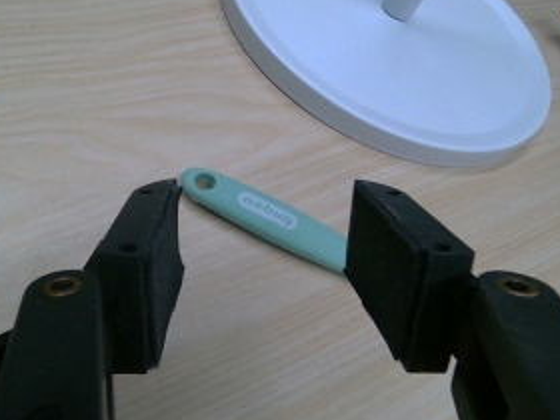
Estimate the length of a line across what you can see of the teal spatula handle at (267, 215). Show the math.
Physical size ≈ 1.4 cm
Edges: (257, 234), (275, 200)
Apparent size = √((275 - 257)² + (234 - 200)²) = 38 px
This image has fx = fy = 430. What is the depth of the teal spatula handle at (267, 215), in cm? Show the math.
Distance from the camera = focal length × physical size / apparent size = 430 × 1.4 / 38 = 15.8 cm
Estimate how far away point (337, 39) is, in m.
0.22
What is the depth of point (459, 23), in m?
0.27
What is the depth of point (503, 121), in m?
0.23
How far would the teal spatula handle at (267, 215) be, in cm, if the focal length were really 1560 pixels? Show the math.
Distance from the camera = focal length × physical size / apparent size = 1560 × 1.4 / 38 = 57.5 cm
